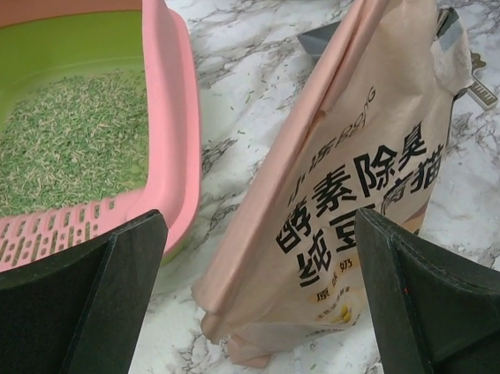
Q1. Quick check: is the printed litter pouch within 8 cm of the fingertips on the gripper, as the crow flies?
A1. yes

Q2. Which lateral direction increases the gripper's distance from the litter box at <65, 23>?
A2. right

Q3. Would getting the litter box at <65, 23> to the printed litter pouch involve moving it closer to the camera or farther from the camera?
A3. closer

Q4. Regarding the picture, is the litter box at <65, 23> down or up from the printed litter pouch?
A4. up

